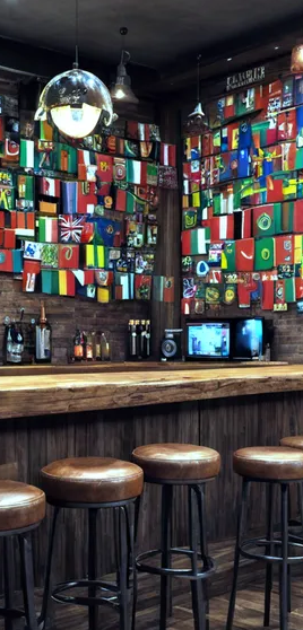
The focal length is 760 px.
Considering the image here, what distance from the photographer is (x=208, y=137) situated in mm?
6812

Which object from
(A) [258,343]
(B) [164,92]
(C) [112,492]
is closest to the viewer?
(C) [112,492]

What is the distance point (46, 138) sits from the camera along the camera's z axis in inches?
256

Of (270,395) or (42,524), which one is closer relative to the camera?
(42,524)

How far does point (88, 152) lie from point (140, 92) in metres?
0.84

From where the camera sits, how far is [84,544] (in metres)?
3.03

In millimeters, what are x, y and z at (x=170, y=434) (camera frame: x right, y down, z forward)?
(83, 529, 3343)

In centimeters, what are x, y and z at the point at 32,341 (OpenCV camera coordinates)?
(-99, 22, 630)

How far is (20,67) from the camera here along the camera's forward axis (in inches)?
245

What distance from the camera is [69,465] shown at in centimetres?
243

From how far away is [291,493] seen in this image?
398 centimetres

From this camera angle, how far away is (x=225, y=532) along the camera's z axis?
3616mm

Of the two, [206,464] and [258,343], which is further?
[258,343]

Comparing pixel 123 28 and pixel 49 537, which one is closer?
pixel 49 537

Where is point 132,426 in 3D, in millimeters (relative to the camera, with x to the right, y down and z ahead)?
(-79, 471, 3191)

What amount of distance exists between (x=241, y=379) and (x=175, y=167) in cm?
432

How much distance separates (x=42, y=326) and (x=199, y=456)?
3.81 metres

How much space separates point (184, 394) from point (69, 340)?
3814 mm

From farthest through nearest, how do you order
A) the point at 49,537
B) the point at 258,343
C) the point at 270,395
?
1. the point at 258,343
2. the point at 270,395
3. the point at 49,537

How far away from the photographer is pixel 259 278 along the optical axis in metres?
6.29

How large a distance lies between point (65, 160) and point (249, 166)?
1567mm

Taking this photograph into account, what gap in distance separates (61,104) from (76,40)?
2424 millimetres

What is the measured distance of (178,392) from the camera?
284 cm
